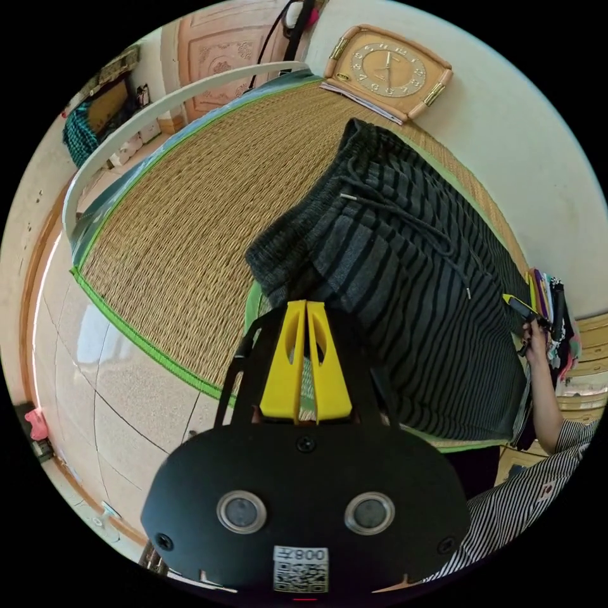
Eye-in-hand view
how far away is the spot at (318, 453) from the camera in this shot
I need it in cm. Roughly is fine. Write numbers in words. Five centimetres
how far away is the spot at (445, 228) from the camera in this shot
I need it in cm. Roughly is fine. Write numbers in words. Thirty-two centimetres
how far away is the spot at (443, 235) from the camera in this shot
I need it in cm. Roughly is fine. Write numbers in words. Thirty-two centimetres
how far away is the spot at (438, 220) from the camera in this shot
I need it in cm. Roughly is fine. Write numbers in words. Thirty-two centimetres
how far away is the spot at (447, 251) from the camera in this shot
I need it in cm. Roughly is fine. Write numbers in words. Thirty-two centimetres
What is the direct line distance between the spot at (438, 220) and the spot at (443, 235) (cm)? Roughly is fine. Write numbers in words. Four centimetres
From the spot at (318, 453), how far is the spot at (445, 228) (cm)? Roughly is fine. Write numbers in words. Forty-nine centimetres
